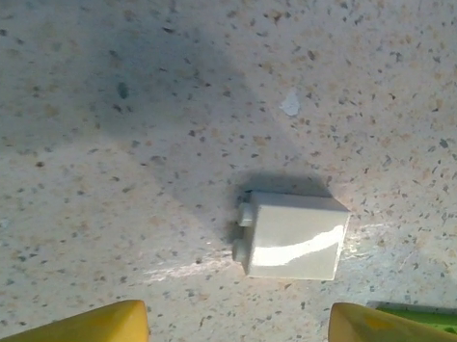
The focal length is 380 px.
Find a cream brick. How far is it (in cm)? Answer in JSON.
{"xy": [295, 235], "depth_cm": 14.8}
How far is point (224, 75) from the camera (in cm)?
13.9
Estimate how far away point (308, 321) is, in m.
0.182
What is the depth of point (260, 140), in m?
0.149
